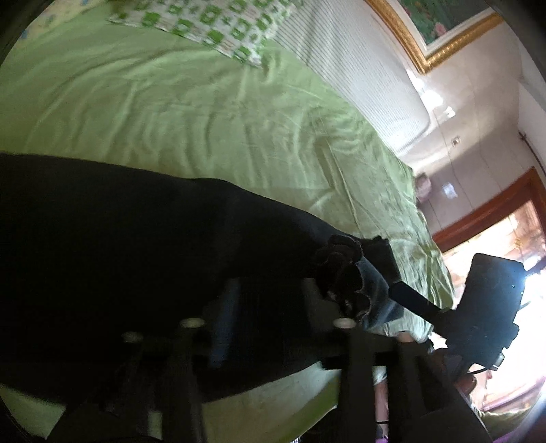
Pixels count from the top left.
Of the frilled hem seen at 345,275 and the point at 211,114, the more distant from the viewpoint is the point at 211,114.
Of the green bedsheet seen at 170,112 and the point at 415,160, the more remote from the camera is the point at 415,160.
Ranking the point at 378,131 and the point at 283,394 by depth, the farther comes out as the point at 378,131.
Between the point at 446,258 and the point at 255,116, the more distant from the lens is the point at 446,258.
